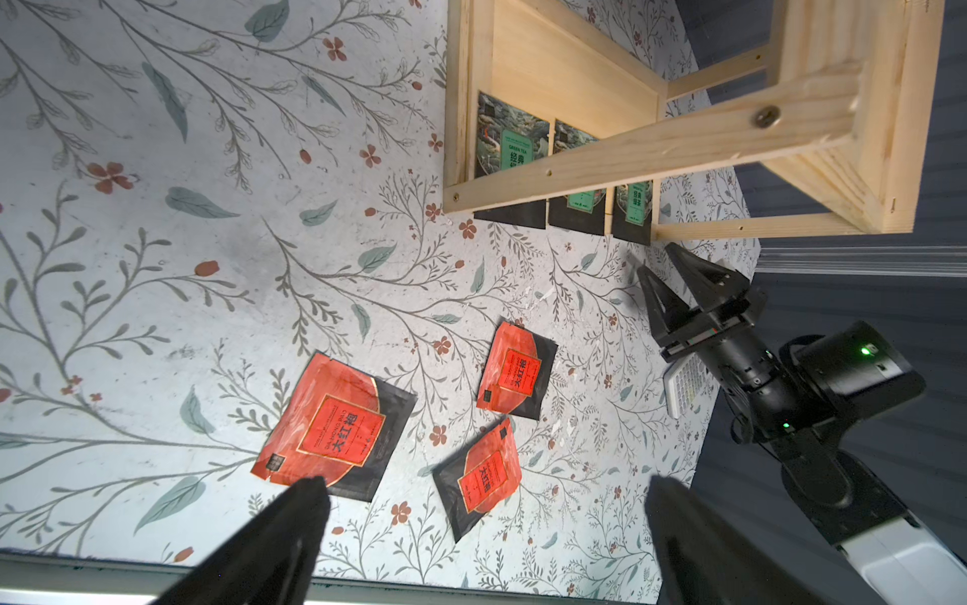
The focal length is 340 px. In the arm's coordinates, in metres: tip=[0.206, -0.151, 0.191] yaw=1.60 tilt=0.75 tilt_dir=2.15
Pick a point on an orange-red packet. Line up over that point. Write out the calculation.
Orange-red packet: at (334, 437)
Going straight down, the gripper lands at: (323, 358)
Error right in the picture ≈ 0.003 m
Error up in the picture ≈ -0.053 m
Picture right, in the arm's axes = (cos(yaw), sin(yaw)) = (cos(1.60), sin(1.60)) = (-0.029, 1.000)
Picture up, in the arm's axes = (-sin(yaw), cos(yaw)) = (-1.000, -0.029)
Move = error right × picture right + error up × picture up = 0.003 × (-0.029, 1.000) + (-0.053) × (-1.000, -0.029) = (0.053, 0.005) m
Goal = tip + move = (0.206, -0.151) + (0.053, 0.005) = (0.259, -0.146) m
Length of the move = √(0.053² + 0.005²) = 0.053 m
Lined up before the move (within 0.02 m)? 0.053 ≥ 0.02, so no
